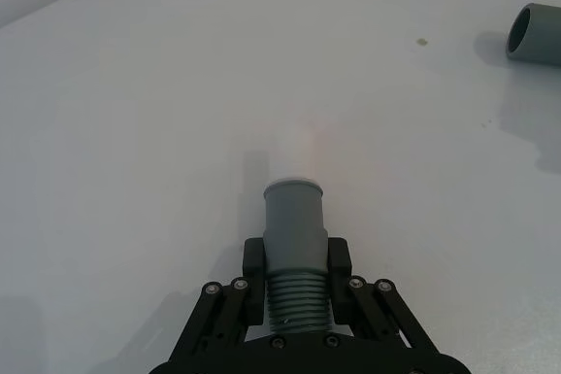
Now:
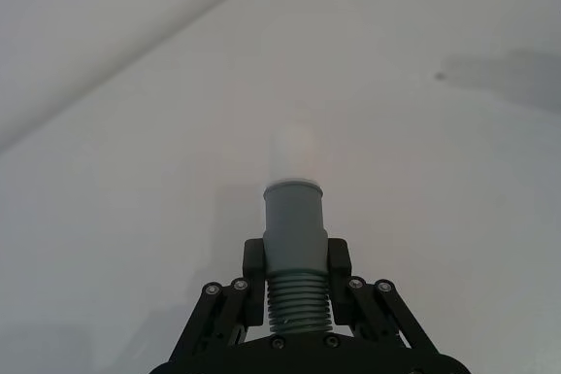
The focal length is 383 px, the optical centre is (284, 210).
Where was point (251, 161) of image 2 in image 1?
[210, 109]
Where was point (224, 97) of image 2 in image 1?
[184, 35]
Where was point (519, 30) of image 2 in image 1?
[511, 0]
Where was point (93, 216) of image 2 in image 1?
[8, 156]
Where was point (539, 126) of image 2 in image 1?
[527, 100]
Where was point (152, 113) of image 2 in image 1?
[95, 44]
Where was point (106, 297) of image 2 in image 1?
[15, 255]
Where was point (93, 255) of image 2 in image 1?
[3, 203]
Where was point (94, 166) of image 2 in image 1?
[15, 98]
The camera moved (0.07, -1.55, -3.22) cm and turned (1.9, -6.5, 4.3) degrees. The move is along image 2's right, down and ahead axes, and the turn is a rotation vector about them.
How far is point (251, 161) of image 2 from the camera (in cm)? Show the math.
Same point in image 1: (210, 109)
Lens distortion: small
Corrected for the turn = (210, 109) rotated by (-1.9, 6.5, -4.3) degrees = (248, 128)
Shift in y = 128 - 161 = -33 px
Pixels from centre = 128 - 210 = -82 px
Depth = (focal length × move down - pixels from centre × move ahead) / shift = (383 × (-1.55) - (-82) × (-3.22)) / (-33) = (-593.65 - 264.04) / (-33) = -857.69 / (-33) = 26.0 cm
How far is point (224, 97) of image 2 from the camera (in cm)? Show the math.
Same point in image 1: (184, 35)
Lens distortion: small
Corrected for the turn = (184, 35) rotated by (-1.9, 6.5, -4.3) degrees = (219, 60)
Shift in y = 60 - 97 = -37 px
Pixels from centre = 60 - 210 = -150 px
Depth = (focal length × move down - pixels from centre × move ahead) / shift = (383 × (-1.55) - (-150) × (-3.22)) / (-37) = (-593.65 - 483) / (-37) = -1076.65 / (-37) = 29.1 cm
